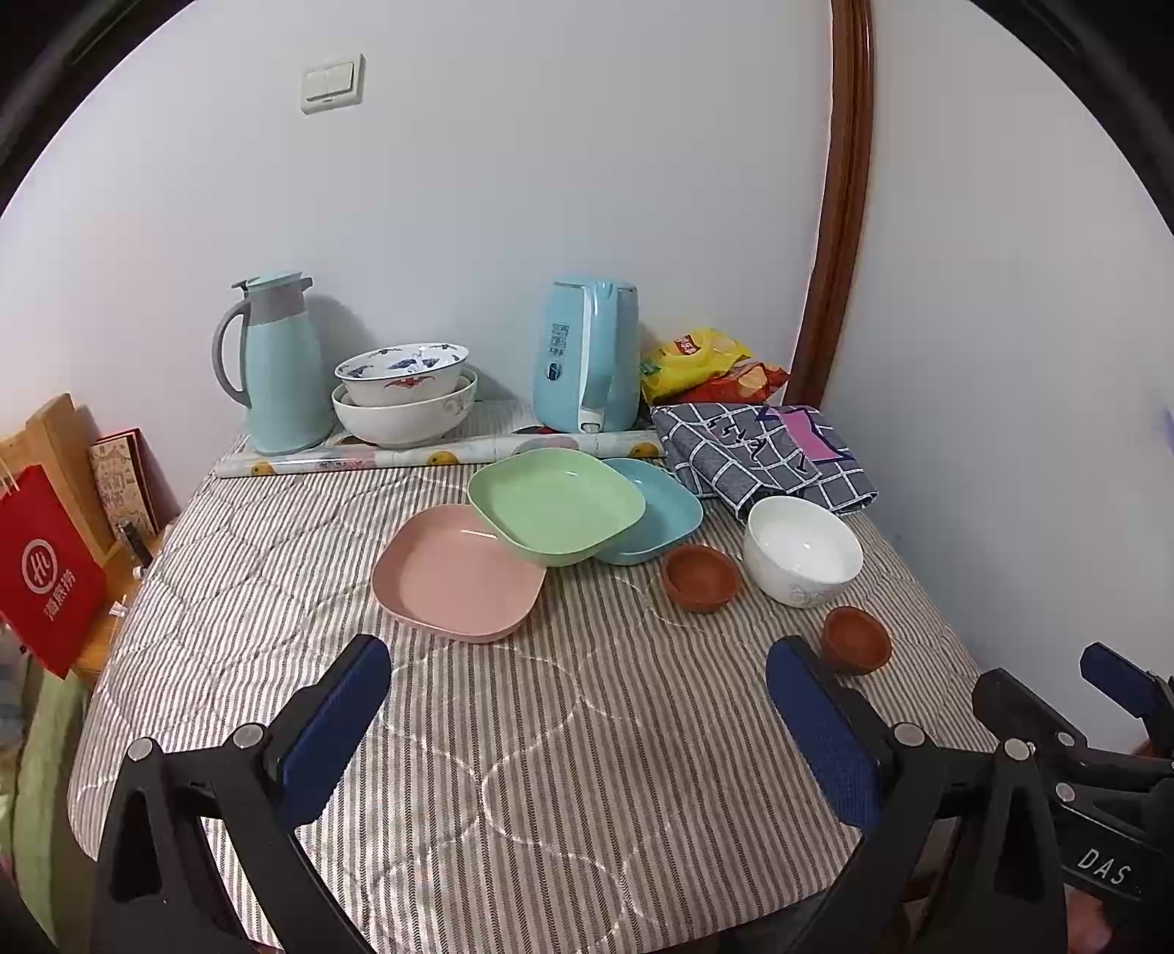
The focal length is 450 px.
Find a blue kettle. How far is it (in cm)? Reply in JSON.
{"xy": [588, 343], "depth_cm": 50.8}
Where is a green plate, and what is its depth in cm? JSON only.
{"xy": [556, 505], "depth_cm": 42.8}
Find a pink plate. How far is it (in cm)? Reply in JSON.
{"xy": [446, 577], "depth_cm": 38.4}
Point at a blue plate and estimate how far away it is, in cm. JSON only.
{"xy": [674, 511], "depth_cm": 46.7}
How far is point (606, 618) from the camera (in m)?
0.370
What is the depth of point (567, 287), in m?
0.507
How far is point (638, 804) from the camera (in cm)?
24.4
